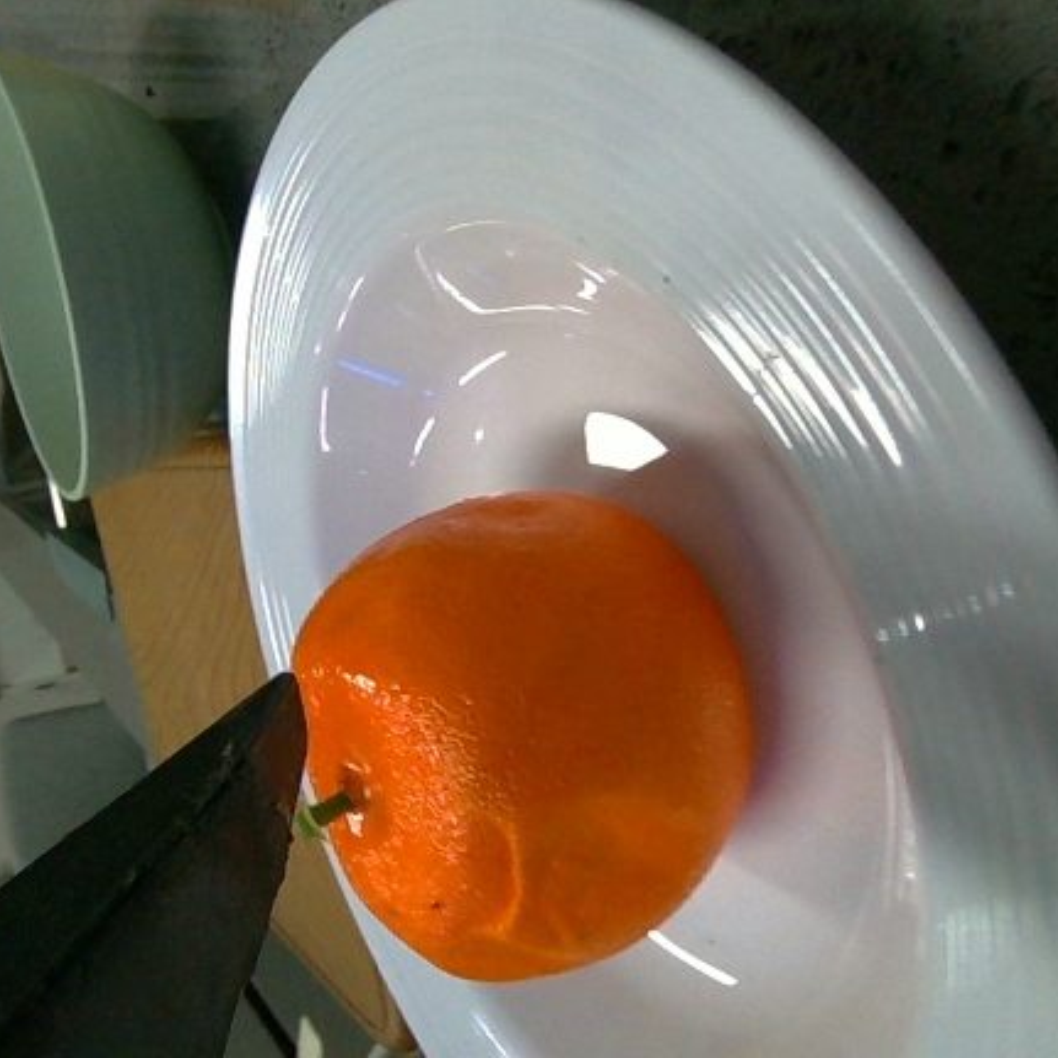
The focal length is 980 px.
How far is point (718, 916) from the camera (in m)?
0.164
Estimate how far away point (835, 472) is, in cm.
9.4
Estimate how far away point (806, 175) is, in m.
0.086
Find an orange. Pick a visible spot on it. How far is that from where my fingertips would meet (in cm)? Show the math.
Where the fingertips would meet: pixel (681, 700), depth ≈ 10.0 cm
Orange: pixel (519, 671), depth ≈ 12.4 cm
Ahead = object depth − fingertip depth = 12.4 − 10.0 = 2.4 cm
Right of the fingertips ≈ -1.9 cm
Down from the fingertips ≈ 0.2 cm
Total distance = √(ahead² + right² + down²) = √(2.4² + (-1.9)² + 0.2²) = 3.1 cm
